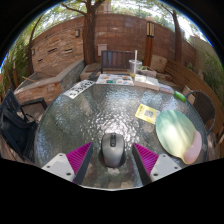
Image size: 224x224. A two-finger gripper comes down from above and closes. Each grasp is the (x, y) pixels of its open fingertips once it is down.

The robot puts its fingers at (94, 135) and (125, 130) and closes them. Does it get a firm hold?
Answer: No

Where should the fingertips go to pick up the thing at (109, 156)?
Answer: [[96, 148], [128, 150]]

